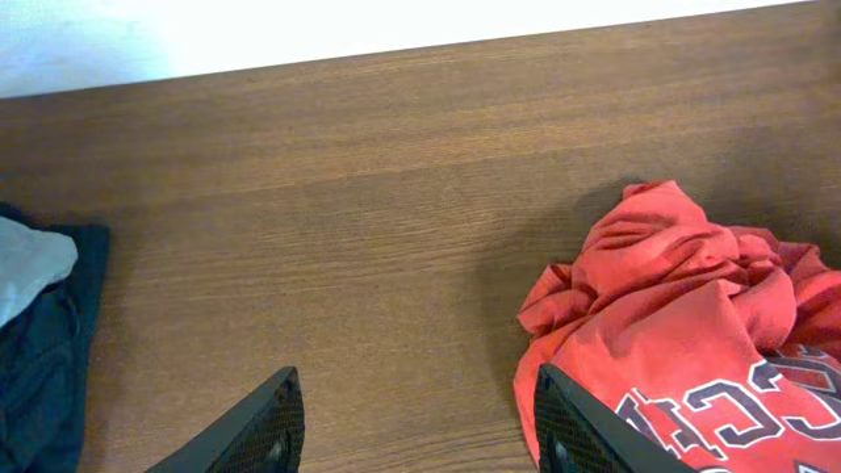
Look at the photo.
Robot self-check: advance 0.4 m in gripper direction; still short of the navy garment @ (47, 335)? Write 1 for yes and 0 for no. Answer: 0
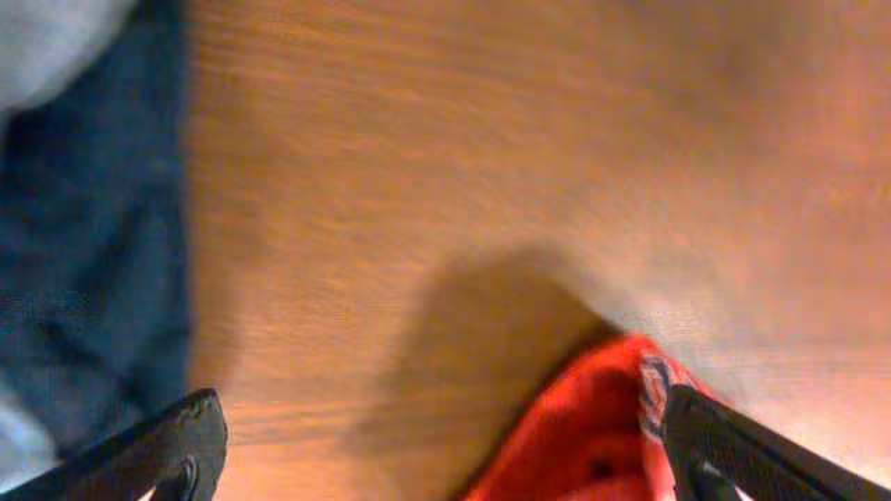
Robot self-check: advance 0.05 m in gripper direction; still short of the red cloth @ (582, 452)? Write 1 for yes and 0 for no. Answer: 1
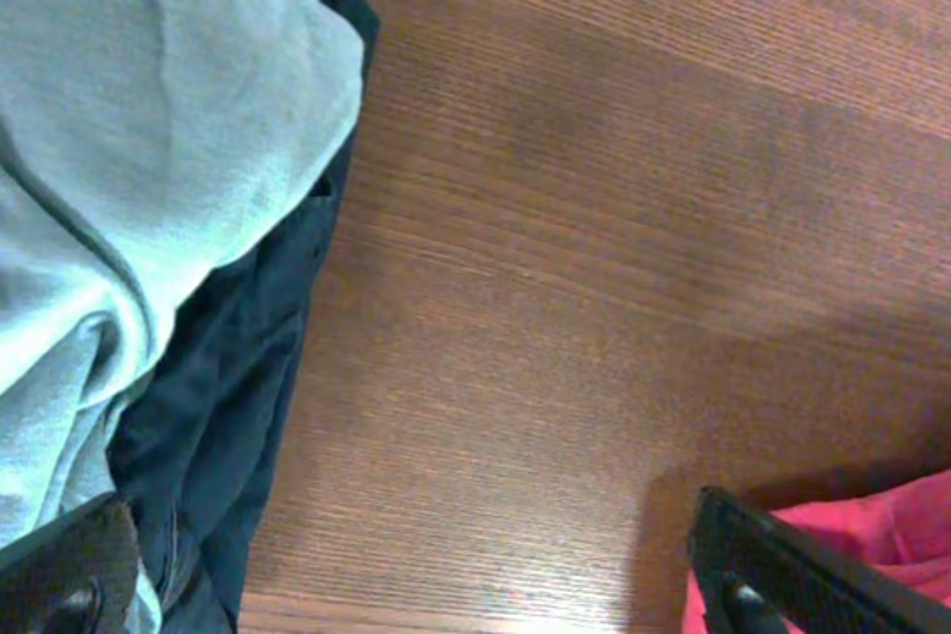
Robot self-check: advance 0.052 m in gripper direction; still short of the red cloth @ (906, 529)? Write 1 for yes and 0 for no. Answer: 1
